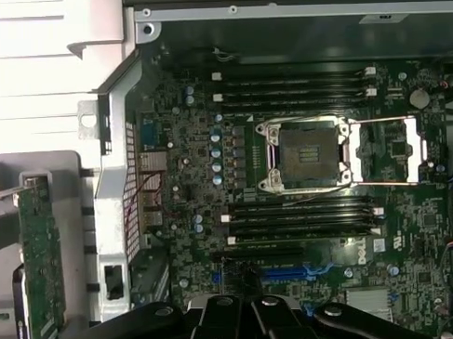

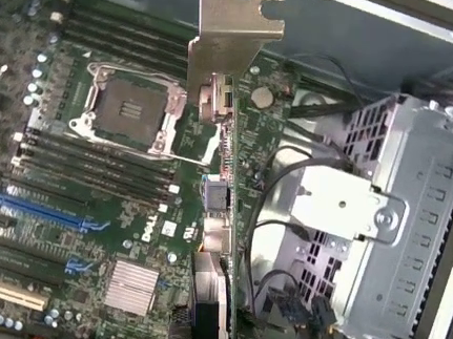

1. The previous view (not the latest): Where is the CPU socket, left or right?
right
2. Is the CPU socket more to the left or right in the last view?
left
